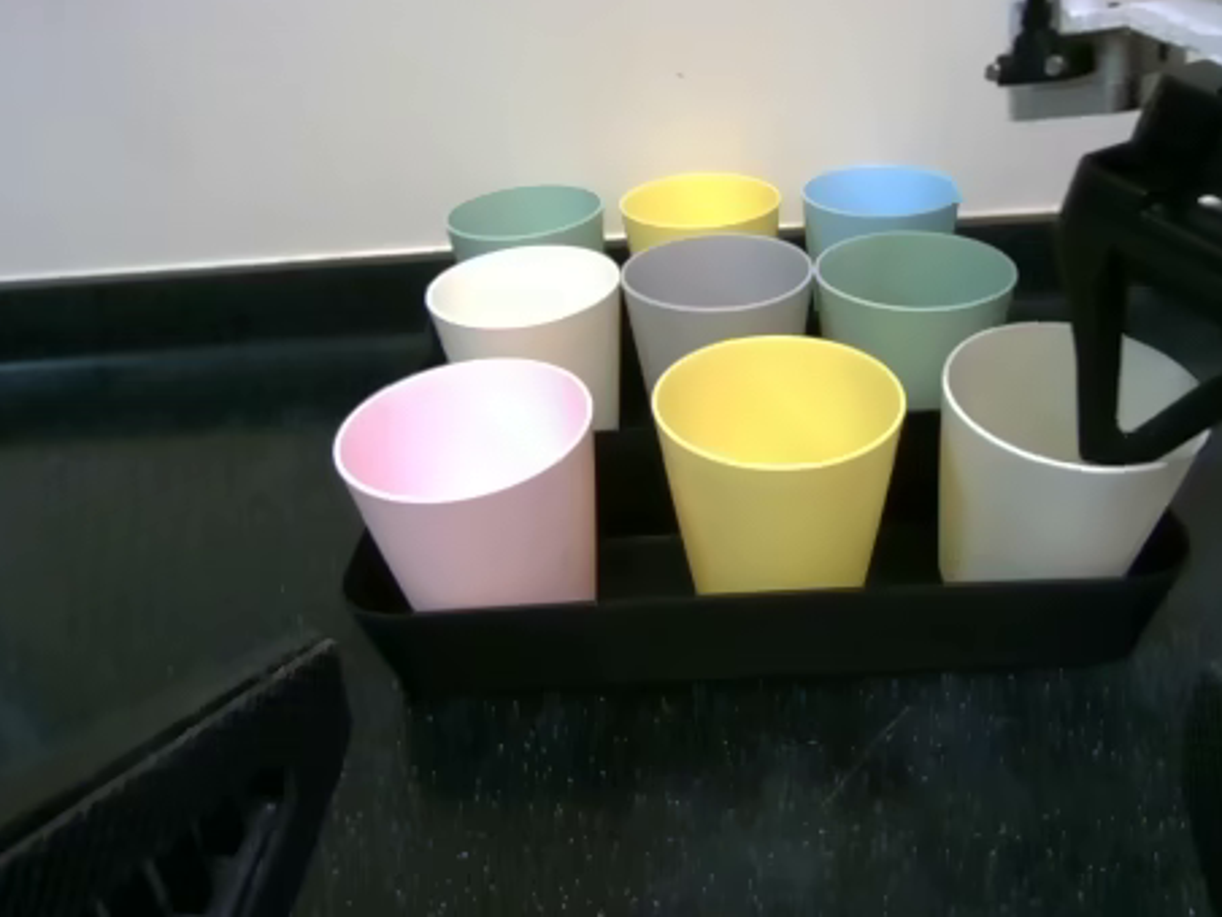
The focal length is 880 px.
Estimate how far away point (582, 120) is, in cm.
46.4
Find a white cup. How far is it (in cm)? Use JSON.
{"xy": [1050, 515], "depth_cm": 24.6}
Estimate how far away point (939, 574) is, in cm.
31.8
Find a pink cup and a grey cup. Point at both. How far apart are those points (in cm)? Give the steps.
Pink cup: pixel (460, 447), depth ≈ 29.2 cm
Grey cup: pixel (715, 285), depth ≈ 37.6 cm
Offset across the image ≈ 10.9 cm
Depth offset = 37.6 - 29.2 = 8.4 cm
Total distance = sqrt(offset across the image^2 + depth offset^2) = sqrt(10.9^2 + 8.4^2) = 13.8 cm
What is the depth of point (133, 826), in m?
0.065
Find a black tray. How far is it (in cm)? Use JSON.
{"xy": [907, 623], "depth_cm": 26.9}
